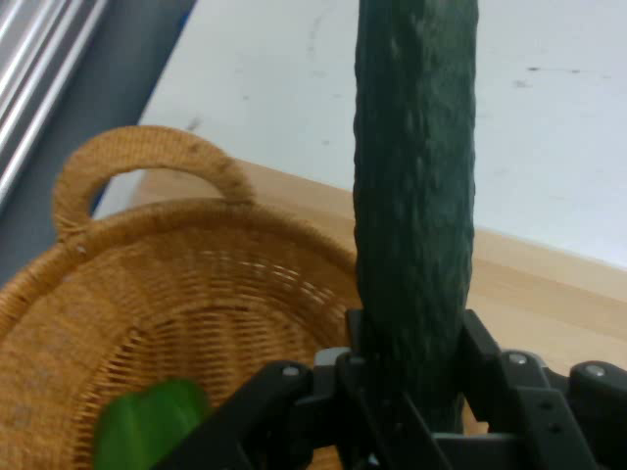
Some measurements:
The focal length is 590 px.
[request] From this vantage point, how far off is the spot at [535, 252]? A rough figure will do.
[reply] The spot at [535, 252] sits about 41 cm away.
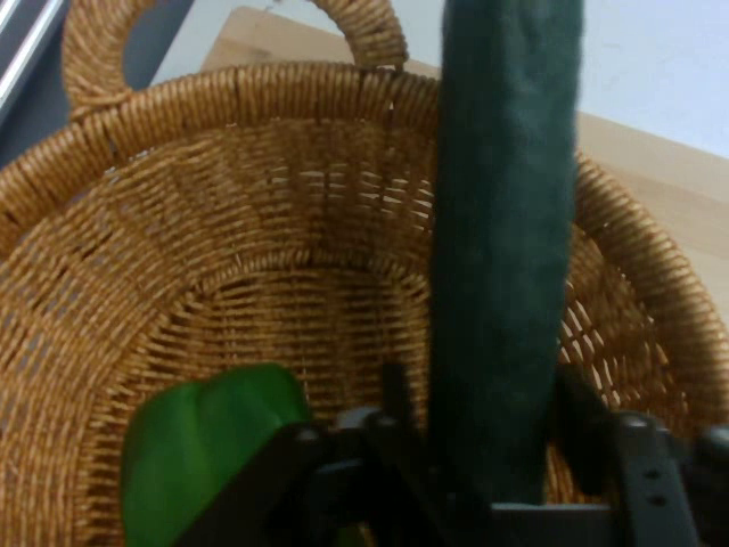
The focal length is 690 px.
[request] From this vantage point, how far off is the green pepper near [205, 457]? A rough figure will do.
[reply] The green pepper near [205, 457] sits about 20 cm away.
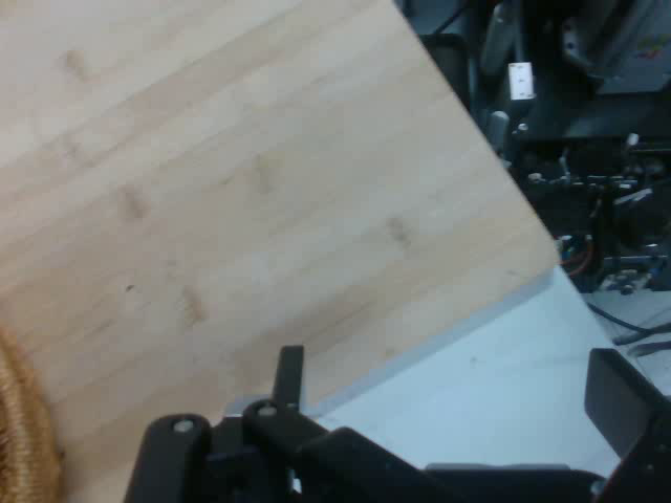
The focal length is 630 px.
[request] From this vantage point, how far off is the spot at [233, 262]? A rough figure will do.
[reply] The spot at [233, 262] sits about 35 cm away.
